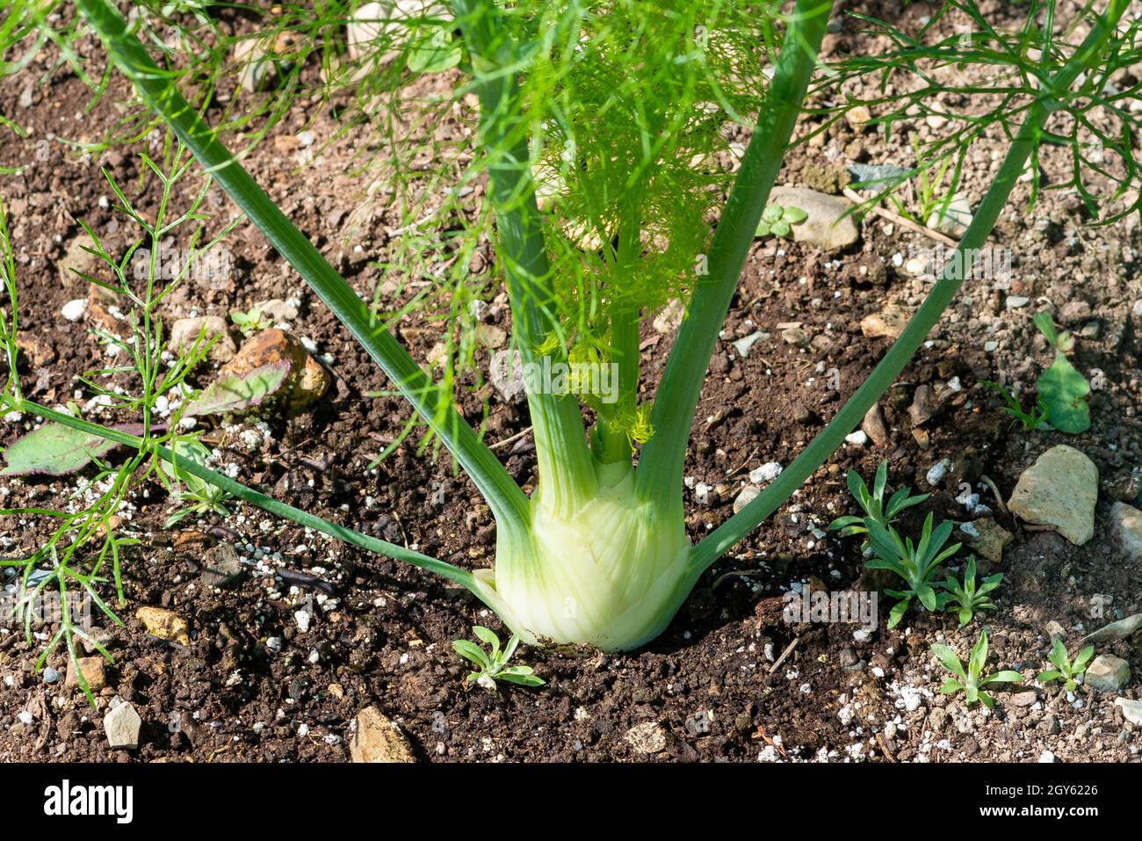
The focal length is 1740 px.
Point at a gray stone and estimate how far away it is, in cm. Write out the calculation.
Pixel: (1058, 494)
Opposite edges: (1045, 453), (1077, 545)
Size in the image = sqrt((1077 - 1045)^2 + (545 - 453)^2) = 97 px
Real size ≈ 4.2 cm
Depth = focal length * real size / size in the image = 1740 * 4.2 / 97 = 75.3 cm
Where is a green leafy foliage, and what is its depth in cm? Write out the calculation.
Pixel: (1062, 383)
Opposite edges: (1047, 313), (1074, 434)
Size in the image = sqrt((1074 - 1047)^2 + (434 - 313)^2) = 124 px
Real size ≈ 5.6 cm
Depth = focal length * real size / size in the image = 1740 * 5.6 / 124 = 78.6 cm
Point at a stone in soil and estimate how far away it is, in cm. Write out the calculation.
Pixel: (277, 353)
Opposite edges: (241, 346), (328, 387)
Size in the image = sqrt((328 - 241)^2 + (387 - 346)^2) = 96 px
Real size ≈ 4.5 cm
Depth = focal length * real size / size in the image = 1740 * 4.5 / 96 = 81.6 cm
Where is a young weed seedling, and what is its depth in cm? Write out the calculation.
Pixel: (910, 561)
Opposite edges: (899, 621), (907, 537)
Size in the image = sqrt((907 - 899)^2 + (621 - 537)^2) = 84 px
Real size ≈ 3.6 cm
Depth = focal length * real size / size in the image = 1740 * 3.6 / 84 = 74.6 cm
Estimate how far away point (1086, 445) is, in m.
0.781
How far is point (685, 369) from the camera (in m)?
0.665
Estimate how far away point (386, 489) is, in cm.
78.4
